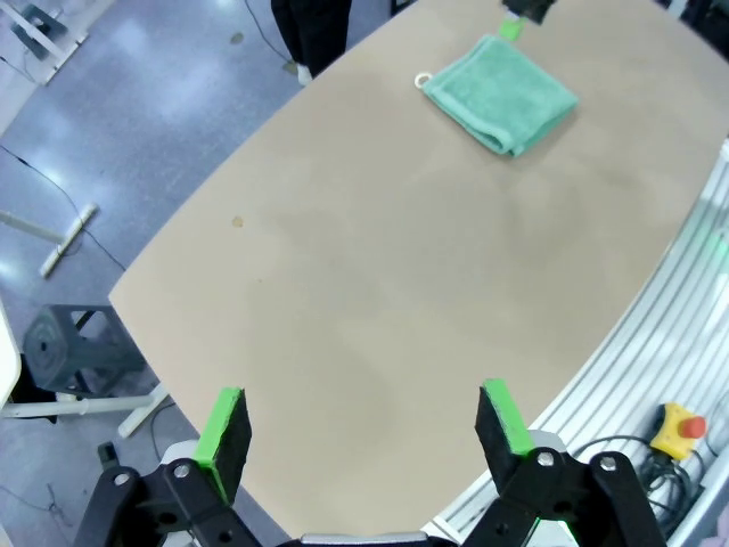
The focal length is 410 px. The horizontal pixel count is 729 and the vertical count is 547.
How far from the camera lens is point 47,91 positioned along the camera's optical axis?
208.6cm

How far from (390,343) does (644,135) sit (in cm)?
52.4

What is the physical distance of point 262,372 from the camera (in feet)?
1.80

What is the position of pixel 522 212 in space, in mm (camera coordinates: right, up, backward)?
(218, 95, -538)

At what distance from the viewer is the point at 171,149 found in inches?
68.28

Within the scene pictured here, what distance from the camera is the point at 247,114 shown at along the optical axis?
169.8cm

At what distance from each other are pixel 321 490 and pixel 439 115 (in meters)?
0.56

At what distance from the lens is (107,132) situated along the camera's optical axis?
185.1cm

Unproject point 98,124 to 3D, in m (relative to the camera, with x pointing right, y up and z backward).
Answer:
(-1.503, 0.884, -1.883)

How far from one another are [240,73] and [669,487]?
7.119 feet

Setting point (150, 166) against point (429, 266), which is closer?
point (429, 266)

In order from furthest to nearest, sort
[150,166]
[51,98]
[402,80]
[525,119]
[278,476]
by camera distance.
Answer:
[51,98]
[150,166]
[402,80]
[525,119]
[278,476]

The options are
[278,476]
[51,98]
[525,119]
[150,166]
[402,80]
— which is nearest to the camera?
[278,476]

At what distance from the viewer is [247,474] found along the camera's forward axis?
0.52 meters

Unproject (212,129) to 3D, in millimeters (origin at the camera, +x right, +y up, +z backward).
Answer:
(-692, 692, -1715)

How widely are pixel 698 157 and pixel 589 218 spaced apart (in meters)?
0.27

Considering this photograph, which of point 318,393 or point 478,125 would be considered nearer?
point 318,393

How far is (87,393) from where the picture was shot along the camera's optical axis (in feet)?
4.61

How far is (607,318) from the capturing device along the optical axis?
49.1 cm

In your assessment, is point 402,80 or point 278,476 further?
point 402,80

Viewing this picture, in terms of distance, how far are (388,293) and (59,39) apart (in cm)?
350.7

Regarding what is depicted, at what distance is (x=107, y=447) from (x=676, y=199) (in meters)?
2.08

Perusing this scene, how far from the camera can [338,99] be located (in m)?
0.62
